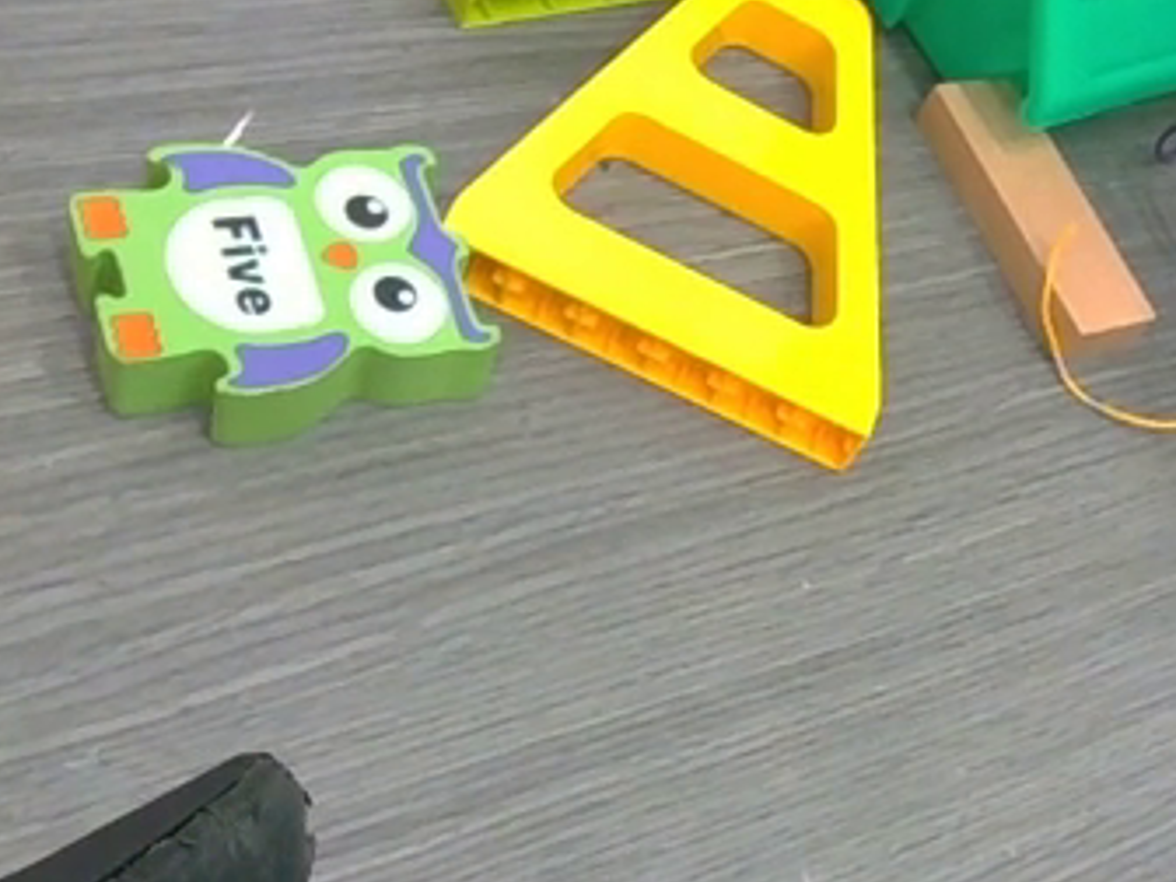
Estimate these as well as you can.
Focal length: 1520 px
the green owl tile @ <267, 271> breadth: 67 millimeters
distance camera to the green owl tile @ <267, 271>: 273 millimeters
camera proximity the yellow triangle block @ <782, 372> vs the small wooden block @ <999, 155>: the yellow triangle block
